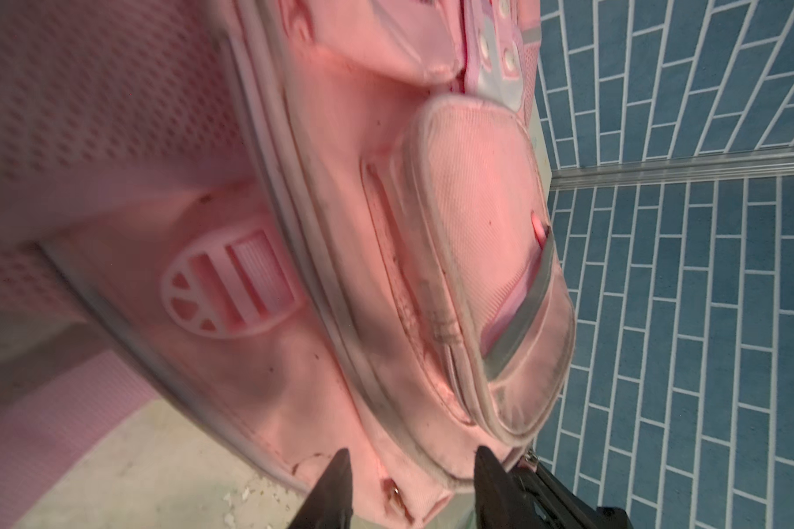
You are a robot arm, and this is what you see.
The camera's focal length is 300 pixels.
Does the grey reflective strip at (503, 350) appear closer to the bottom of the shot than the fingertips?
No.

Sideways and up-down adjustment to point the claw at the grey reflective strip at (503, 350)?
Right: 0.042 metres, up: 0.005 metres.

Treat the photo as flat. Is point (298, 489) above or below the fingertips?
Below.

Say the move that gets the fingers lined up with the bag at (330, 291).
Left: 0.024 metres, up: 0.045 metres.

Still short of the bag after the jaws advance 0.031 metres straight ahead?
No.

